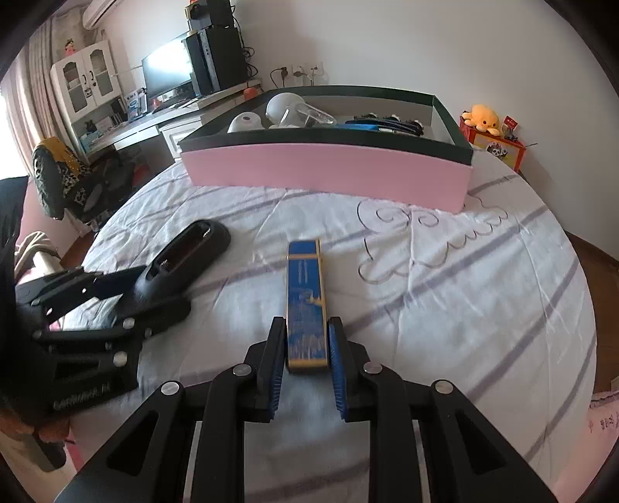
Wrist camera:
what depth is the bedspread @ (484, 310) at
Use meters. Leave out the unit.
0.108
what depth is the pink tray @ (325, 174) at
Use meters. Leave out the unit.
0.184
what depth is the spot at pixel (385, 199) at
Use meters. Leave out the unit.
0.182
